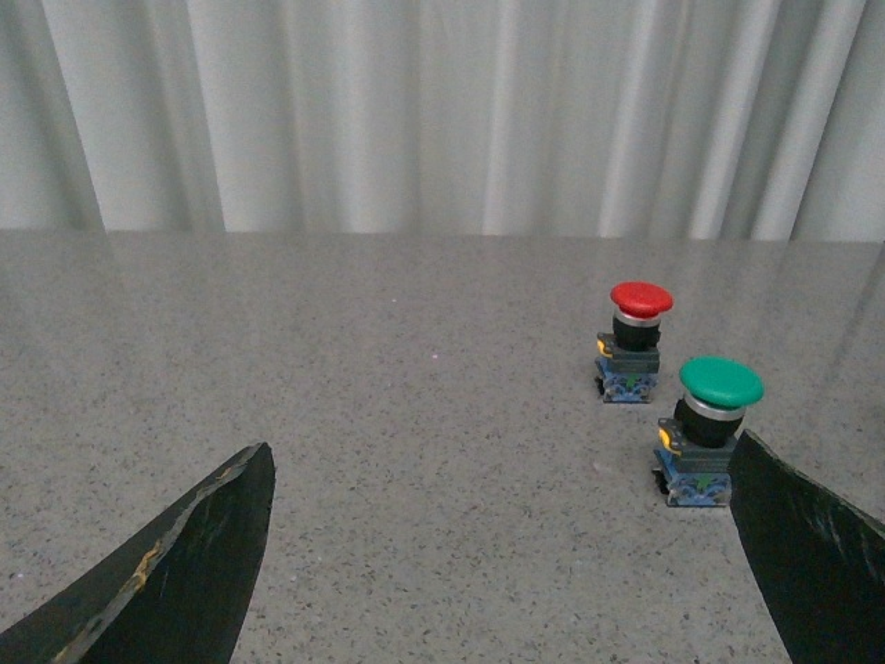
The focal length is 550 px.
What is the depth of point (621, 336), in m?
0.355
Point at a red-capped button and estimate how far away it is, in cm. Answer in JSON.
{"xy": [638, 298], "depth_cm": 34.2}
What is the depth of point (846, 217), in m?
0.666
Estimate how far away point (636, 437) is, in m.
0.340
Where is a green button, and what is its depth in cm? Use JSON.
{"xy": [721, 381], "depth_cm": 26.2}
